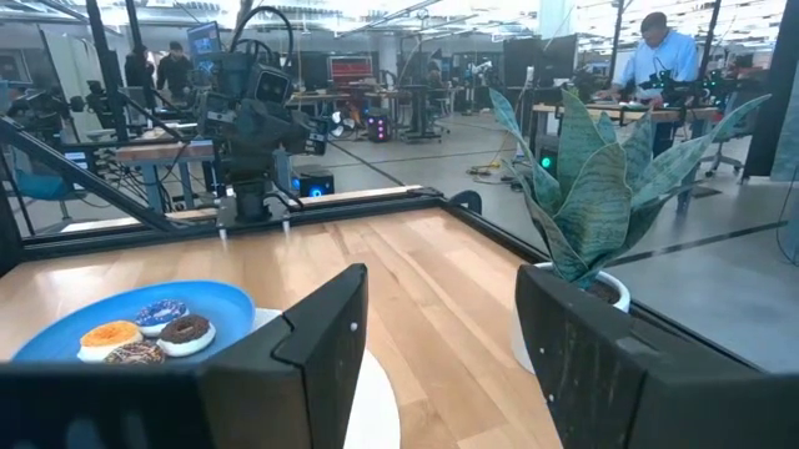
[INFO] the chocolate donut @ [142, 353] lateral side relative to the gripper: left
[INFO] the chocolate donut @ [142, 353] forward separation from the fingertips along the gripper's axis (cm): 20.0
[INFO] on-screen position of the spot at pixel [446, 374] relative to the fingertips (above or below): below
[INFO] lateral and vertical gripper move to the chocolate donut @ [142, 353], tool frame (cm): 24.3 left and 17.8 down
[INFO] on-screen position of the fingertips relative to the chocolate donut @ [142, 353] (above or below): above
